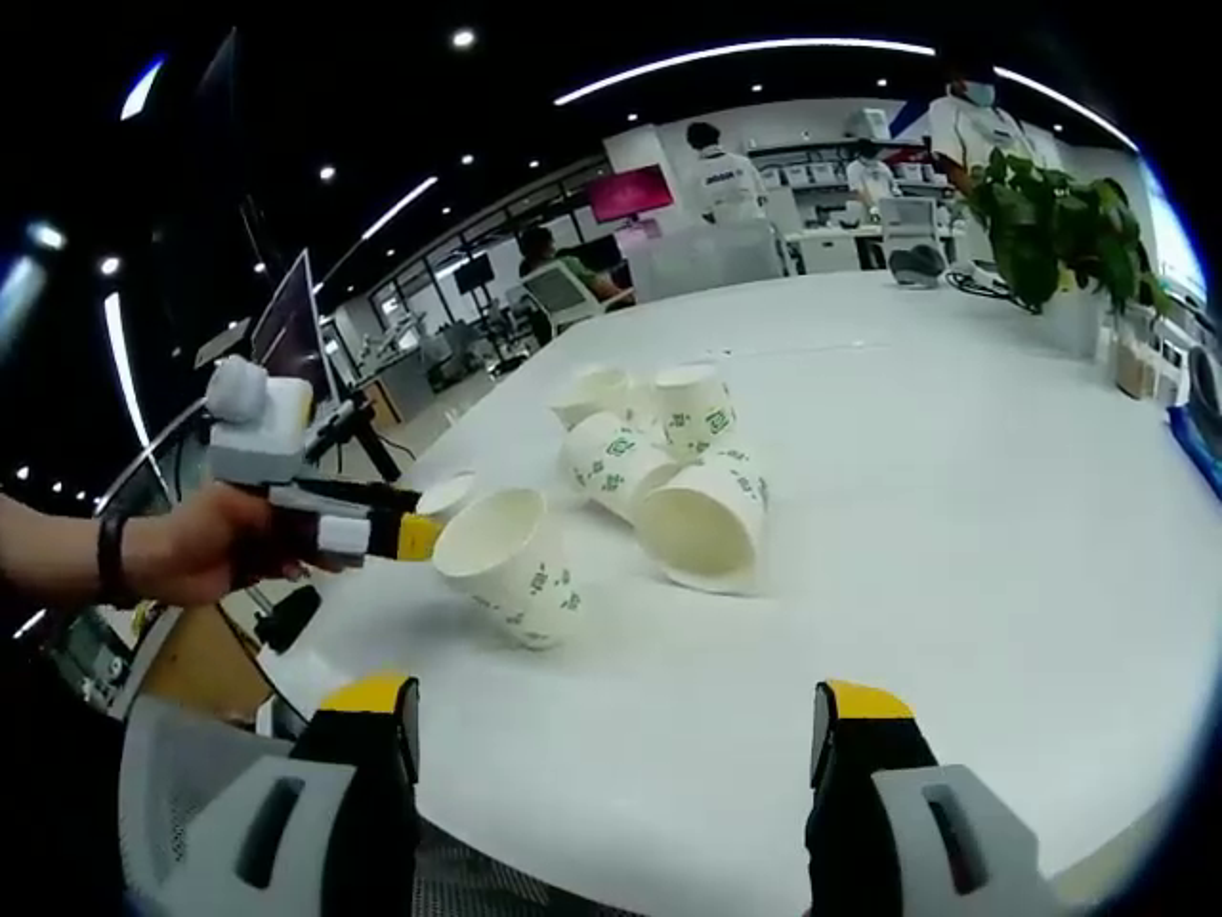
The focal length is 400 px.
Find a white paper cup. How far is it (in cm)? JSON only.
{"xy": [506, 583], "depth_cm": 19.9}
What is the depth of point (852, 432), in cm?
30.4
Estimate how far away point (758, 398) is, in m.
0.406
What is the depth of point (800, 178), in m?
3.236
